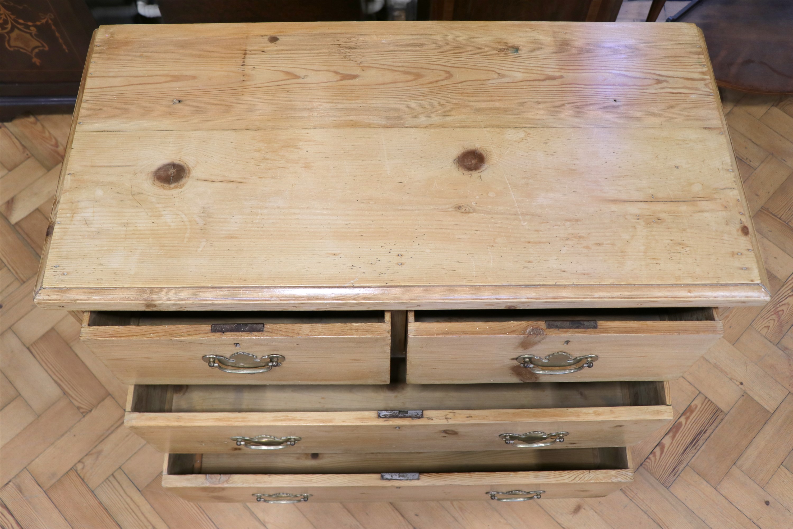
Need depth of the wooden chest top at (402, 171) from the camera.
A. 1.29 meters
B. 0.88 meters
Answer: A
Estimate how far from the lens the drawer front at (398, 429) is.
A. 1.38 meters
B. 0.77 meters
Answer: A
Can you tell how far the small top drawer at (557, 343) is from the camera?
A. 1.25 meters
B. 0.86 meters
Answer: A
